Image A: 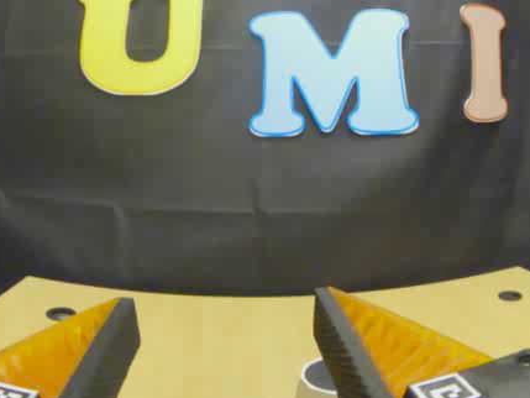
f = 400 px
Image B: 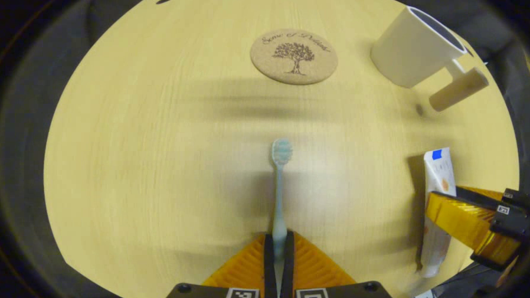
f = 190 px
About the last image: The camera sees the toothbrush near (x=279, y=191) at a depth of 138 mm.
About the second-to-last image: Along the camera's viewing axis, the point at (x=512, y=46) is 889 mm out.
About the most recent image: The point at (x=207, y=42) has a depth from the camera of 180 mm.
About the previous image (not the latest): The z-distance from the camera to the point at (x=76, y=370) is 98 mm.
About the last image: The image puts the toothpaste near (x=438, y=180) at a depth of 116 mm.
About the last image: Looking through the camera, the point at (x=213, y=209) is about 138 mm away.
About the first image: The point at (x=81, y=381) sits 93 mm from the camera.
